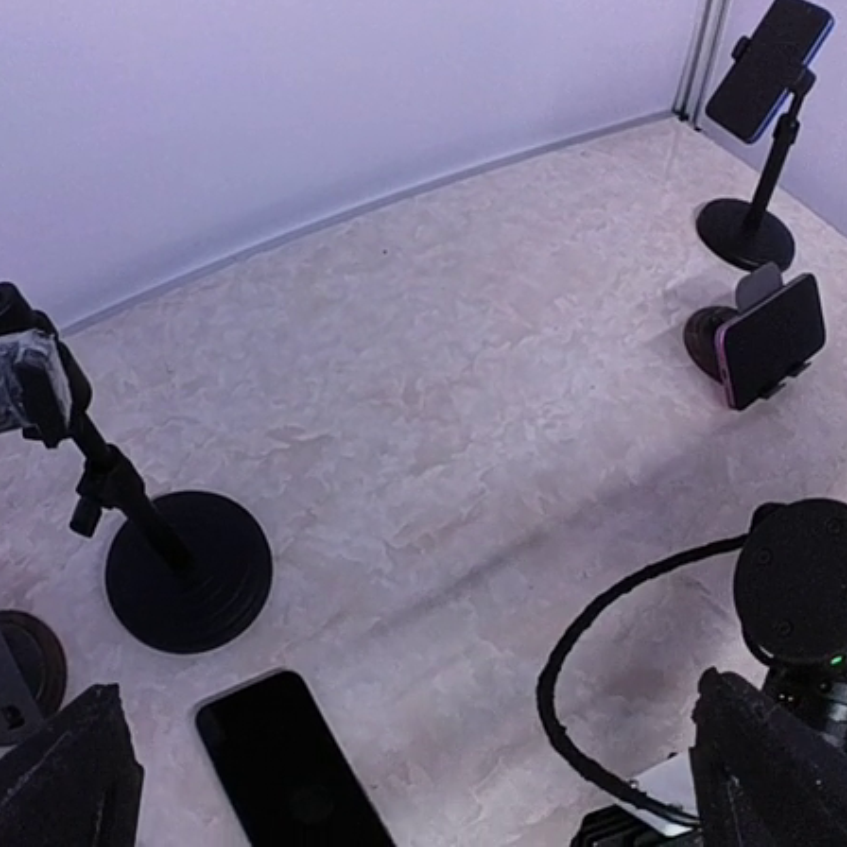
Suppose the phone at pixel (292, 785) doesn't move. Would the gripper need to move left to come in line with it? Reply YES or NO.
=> YES
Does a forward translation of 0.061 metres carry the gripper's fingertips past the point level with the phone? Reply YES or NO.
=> NO
